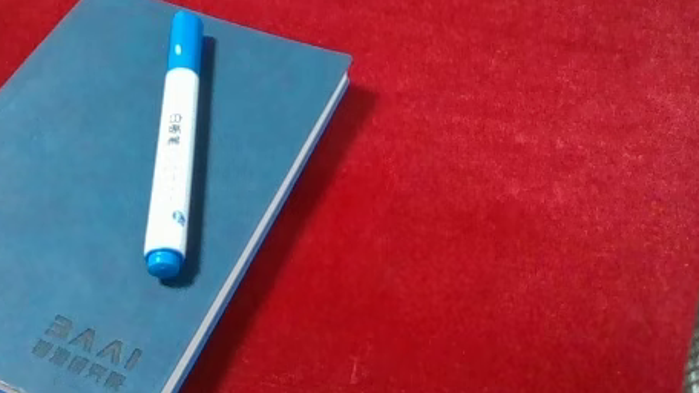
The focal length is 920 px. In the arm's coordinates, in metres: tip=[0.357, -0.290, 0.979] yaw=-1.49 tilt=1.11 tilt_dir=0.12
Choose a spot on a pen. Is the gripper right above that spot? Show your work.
Pen: at (167, 220)
Spot straight below the gripper: below the picture
Offset right in the picture ≈ -0.076 m
Offset up in the picture ≈ 0.166 m
Picture right, in the arm's axes = (cos(yaw), sin(yaw)) = (cos(-1.49), sin(-1.49)) = (0.081, -0.997)
Picture up, in the arm's axes = (-sin(yaw), cos(yaw)) = (0.997, 0.081)
Move = offset right * picture right + offset up * picture up = -0.076 * (0.081, -0.997) + 0.166 * (0.997, 0.081) = (0.159, 0.089) m
Goal = tip + move = (0.357, -0.290) + (0.159, 0.089) = (0.516, -0.201) m
Length of the move = sqrt(0.159^2 + 0.089^2) = 0.182 m
Lined up (within 0.02 m)? 0.182 >= 0.02, so no
